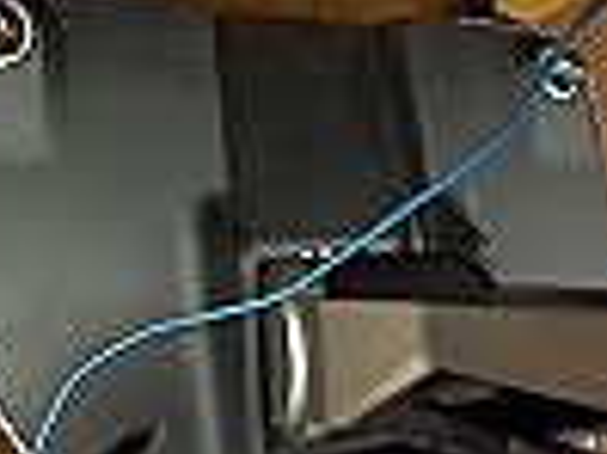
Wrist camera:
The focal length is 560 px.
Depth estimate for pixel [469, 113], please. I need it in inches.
21.9 in.
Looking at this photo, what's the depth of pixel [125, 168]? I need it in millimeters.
About 406 mm from the camera.
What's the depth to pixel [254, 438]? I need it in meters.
0.368 m.
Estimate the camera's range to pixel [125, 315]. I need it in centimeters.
Looks like 38.0 cm.
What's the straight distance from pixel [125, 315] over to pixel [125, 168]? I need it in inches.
Somewhere around 4.3 in.
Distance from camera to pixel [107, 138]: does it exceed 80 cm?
no
